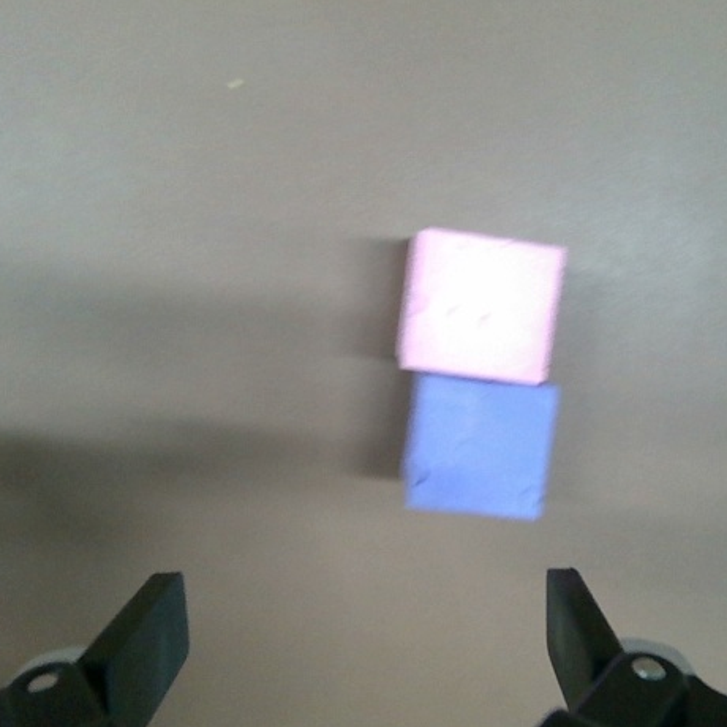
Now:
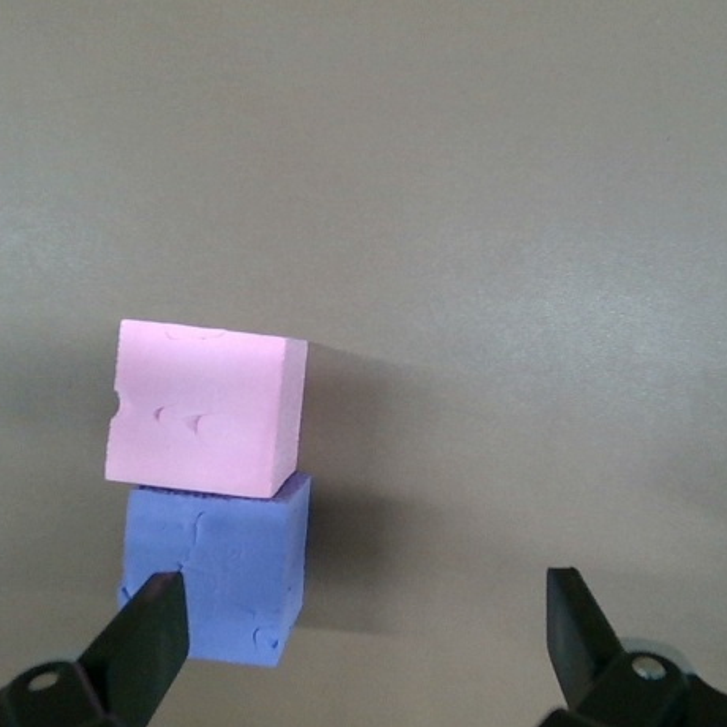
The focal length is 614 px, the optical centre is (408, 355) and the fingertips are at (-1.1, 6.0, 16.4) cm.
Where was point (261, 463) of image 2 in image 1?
[534, 355]
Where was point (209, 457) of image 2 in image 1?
[492, 349]
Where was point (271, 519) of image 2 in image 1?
[538, 401]
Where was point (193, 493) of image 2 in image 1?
[476, 380]
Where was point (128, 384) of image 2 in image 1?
[425, 286]
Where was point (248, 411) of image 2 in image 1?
[527, 311]
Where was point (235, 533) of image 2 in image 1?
[509, 413]
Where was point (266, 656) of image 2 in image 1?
[529, 512]
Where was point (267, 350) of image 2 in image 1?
[545, 259]
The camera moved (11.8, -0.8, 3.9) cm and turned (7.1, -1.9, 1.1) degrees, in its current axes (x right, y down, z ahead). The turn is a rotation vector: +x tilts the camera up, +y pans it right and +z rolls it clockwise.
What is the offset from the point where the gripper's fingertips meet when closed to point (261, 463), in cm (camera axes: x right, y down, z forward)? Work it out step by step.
Match in image 1: (534, 355)
Lens distortion: small
Corrected for the turn = (534, 355) rotated by (-7.1, 1.9, -1.1) degrees = (557, 429)
Parallax in x = 557 - 261 = 296 px
Pixels from centre = 557 - 408 = 149 px
Depth = (focal length × move right - pixels from centre × move ahead) / parallax = (614 × 11.8 - 149 × 3.9) / 296 = (7245.2 - 581.1) / 296 = 6664.1 / 296 = 22.5 cm
Right of the camera = (x - centre x) × depth / focal length = (261 - 408) × 22.5 / 614 = -5.4 cm
Down from the camera = (y - centre y) × depth / focal length = (463 - 355) × 22.5 / 614 = 4.0 cm
From the fingertips = (right, down, depth) - fingertips = (-5.4, 4.0, 22.5) - (-1.1, 6.0, 16.4) = (-4.3, -2.0, 6.1) cm
Would the fingertips close on that exact spot? no
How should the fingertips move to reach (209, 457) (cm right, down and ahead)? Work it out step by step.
Match in image 1: (492, 349)
Lens distortion: small
Corrected for the turn = (492, 349) rotated by (-7.1, 1.9, -1.1) degrees = (514, 424)
Parallax in x = 514 - 209 = 305 px
Pixels from centre = 514 - 408 = 106 px
Depth = (focal length × move right - pixels from centre × move ahead) / parallax = (614 × 11.8 - 106 × 3.9) / 305 = (7245.2 - 413.4) / 305 = 6831.8 / 305 = 22.4 cm
Right of the camera = (x - centre x) × depth / focal length = (209 - 408) × 22.4 / 614 = -7.3 cm
Down from the camera = (y - centre y) × depth / focal length = (457 - 355) × 22.4 / 614 = 3.7 cm
From the fingertips = (right, down, depth) - fingertips = (-7.3, 3.7, 22.4) - (-1.1, 6.0, 16.4) = (-6.2, -2.3, 6.0) cm
Would the fingertips close on that exact spot? no
